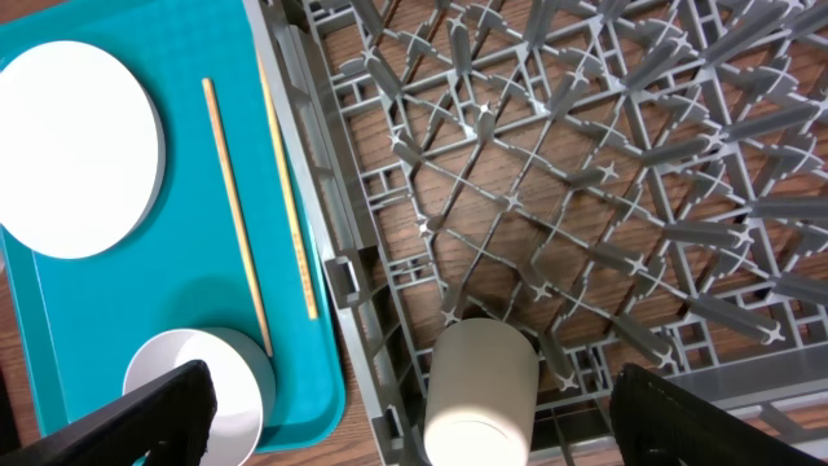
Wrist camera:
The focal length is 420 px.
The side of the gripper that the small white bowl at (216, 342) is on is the left.
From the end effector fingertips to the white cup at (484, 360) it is 16.2 cm.
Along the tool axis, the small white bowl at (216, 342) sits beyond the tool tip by 21.2 cm.
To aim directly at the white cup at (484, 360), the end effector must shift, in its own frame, down.
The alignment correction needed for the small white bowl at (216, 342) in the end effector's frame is 16.7 cm to the left and 16.3 cm down.
